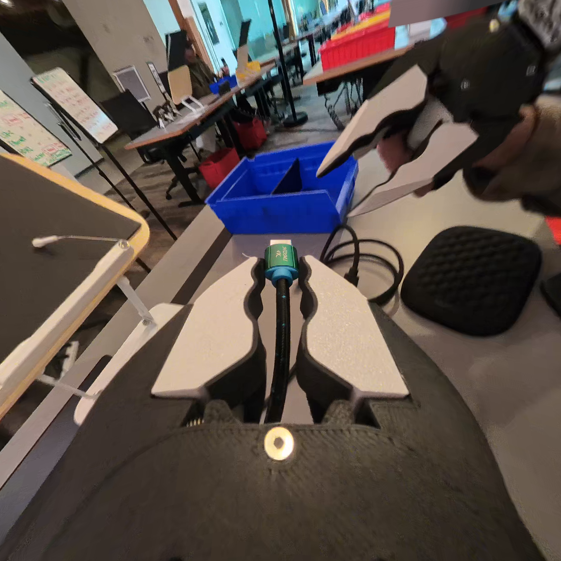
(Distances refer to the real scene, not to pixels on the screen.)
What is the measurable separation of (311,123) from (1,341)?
12.729 feet

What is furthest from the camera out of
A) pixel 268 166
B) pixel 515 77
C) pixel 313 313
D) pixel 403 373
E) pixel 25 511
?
pixel 268 166

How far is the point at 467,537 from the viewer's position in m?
0.038

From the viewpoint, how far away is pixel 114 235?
33.6 cm

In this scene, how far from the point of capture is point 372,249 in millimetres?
417

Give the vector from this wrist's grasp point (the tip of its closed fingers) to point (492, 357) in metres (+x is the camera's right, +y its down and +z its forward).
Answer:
(0.233, 0.096, 0.117)

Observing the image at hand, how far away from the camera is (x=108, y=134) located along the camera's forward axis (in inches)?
53.18

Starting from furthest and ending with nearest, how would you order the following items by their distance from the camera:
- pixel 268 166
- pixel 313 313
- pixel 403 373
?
pixel 268 166 → pixel 313 313 → pixel 403 373

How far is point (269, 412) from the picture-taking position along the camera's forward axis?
0.314ft

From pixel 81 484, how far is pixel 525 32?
0.314m

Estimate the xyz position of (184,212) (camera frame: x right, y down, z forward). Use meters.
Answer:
(-1.071, -0.756, 2.618)

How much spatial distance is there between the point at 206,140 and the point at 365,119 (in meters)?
3.746

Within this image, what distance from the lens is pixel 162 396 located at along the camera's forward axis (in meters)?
0.062

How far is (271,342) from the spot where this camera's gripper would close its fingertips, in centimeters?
23.8

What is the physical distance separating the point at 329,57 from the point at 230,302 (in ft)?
6.109

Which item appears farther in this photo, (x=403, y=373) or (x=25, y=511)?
(x=25, y=511)

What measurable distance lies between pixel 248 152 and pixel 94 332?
110.72 inches

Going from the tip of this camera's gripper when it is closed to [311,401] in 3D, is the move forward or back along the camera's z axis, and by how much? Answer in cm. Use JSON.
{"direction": "forward", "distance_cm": 14.0}

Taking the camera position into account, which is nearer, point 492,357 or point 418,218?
point 492,357

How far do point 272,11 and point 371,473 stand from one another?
412.3 centimetres

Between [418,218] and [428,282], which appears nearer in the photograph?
[428,282]

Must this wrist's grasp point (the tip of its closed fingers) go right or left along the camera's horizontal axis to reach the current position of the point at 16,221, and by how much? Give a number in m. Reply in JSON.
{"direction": "left", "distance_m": 0.328}

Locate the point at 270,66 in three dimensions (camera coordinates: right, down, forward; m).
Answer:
(-0.130, -2.845, 3.129)

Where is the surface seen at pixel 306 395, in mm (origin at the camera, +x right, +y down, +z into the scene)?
(32, 141, 287)

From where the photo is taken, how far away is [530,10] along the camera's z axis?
0.150m

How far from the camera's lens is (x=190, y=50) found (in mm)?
2579

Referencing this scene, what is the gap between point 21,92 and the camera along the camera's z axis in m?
4.109
